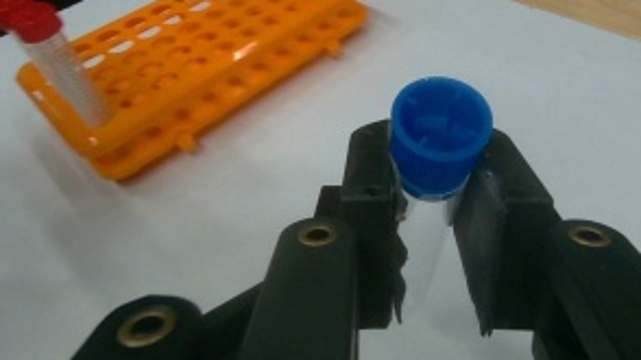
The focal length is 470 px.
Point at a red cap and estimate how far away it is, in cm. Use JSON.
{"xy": [33, 22], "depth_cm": 23.0}
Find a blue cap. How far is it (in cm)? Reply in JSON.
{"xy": [441, 112], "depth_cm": 7.5}
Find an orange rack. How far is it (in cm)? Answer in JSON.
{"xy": [184, 57], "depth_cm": 32.4}
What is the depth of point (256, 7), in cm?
36.5
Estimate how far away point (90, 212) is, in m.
0.30
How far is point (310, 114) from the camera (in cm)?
34.3
